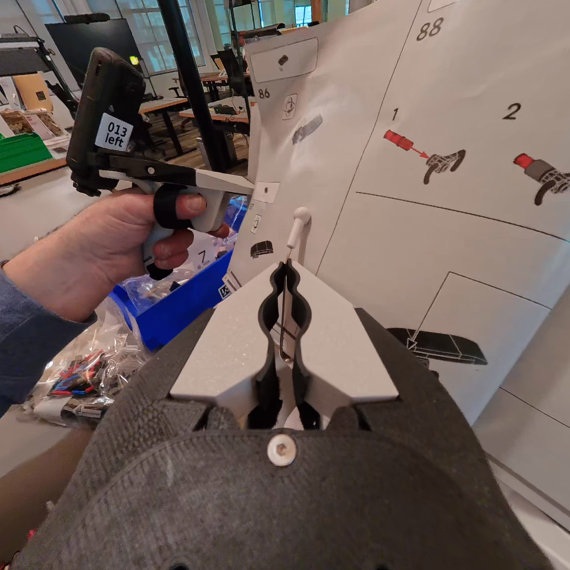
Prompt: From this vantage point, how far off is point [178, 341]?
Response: about 7.9 centimeters

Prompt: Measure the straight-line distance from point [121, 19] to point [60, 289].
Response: about 792.6 centimeters

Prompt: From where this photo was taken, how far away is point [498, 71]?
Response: about 9.6 centimeters

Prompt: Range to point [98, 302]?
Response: about 24.8 centimeters

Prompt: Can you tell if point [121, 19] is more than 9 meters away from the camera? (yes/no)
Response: no

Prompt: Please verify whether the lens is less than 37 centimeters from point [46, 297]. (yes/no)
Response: yes

